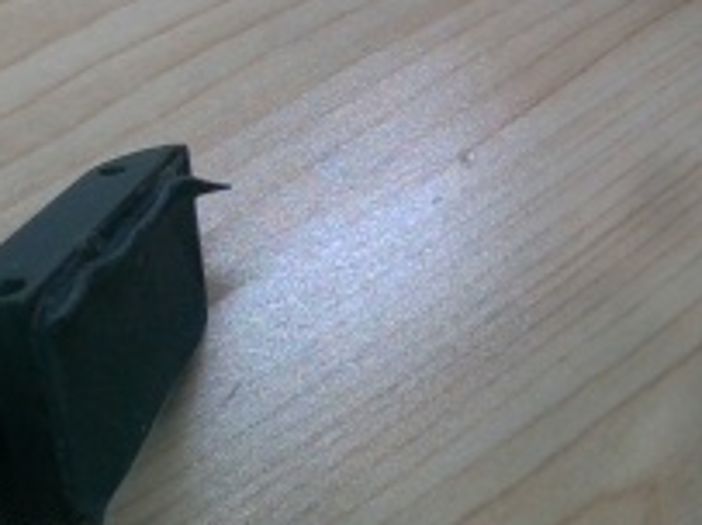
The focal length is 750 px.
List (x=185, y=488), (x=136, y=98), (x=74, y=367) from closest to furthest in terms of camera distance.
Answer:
(x=74, y=367) < (x=185, y=488) < (x=136, y=98)

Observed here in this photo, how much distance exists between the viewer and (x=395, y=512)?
0.320 feet

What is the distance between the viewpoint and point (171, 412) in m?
0.101

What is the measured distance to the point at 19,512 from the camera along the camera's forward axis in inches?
2.84

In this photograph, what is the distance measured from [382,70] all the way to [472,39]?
0.70 inches

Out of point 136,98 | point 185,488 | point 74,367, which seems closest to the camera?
point 74,367

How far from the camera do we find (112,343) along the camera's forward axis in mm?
75

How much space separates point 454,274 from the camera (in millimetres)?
110

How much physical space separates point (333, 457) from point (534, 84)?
0.229 feet

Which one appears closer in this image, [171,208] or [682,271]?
[171,208]

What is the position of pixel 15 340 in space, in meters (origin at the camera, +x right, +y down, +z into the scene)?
(-0.027, 0.006, 0.066)

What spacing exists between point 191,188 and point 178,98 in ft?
0.113

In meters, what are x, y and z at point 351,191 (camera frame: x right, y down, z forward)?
(0.000, -0.011, 0.114)

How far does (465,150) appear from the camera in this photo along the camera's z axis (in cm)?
11.9

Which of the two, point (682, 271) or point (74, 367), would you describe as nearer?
point (74, 367)

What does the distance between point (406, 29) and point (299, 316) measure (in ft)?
0.179

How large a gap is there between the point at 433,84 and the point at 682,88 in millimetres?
46

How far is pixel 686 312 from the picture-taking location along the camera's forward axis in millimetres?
110

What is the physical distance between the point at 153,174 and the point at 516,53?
7.1 cm

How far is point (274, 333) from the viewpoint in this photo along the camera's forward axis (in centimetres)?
10.5

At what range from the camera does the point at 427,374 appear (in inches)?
4.11

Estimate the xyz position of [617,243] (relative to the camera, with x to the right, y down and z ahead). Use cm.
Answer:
(4.2, -0.3, 11.4)

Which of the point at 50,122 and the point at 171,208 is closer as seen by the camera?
the point at 171,208
